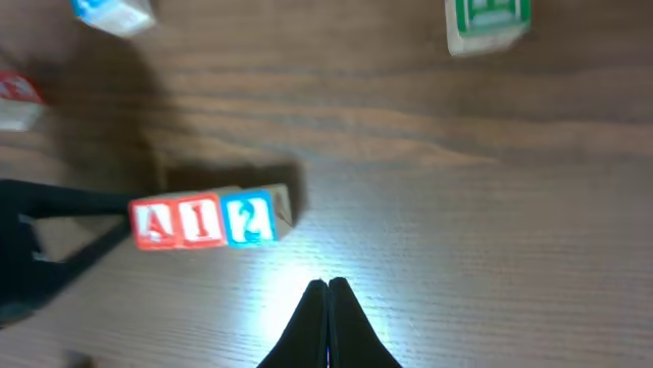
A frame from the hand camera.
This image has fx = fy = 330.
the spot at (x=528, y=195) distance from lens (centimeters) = 17.5
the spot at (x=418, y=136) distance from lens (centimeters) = 18.5
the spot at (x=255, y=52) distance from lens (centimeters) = 20.1
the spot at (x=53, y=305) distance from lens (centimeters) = 26.5
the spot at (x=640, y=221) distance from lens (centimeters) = 16.5
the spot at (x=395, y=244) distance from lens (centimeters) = 19.5
